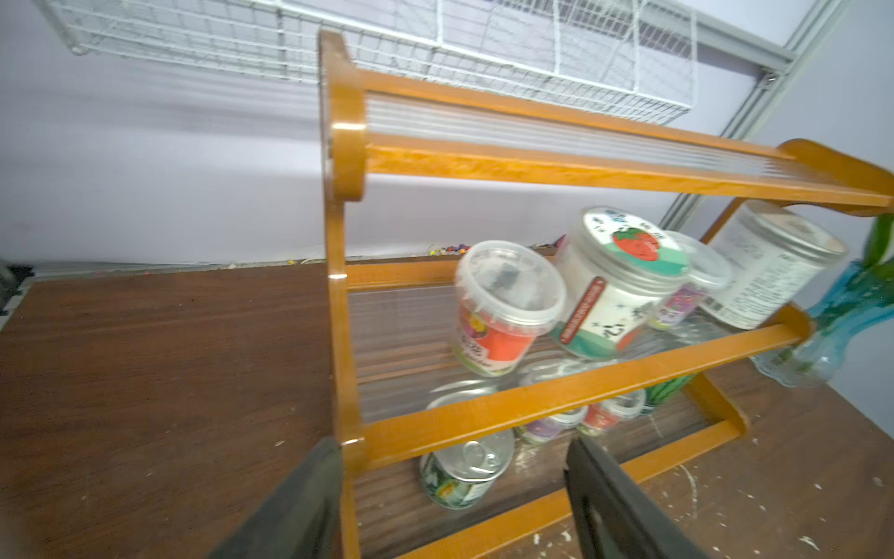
The maximum extent of the strawberry jar near (622, 264) is roughly 11.2 cm.
The depth of the white-lidded tin near (777, 249) is 28.1 cm.
The camera's distance to the vase near (799, 365) comes out to 49.4 cm.
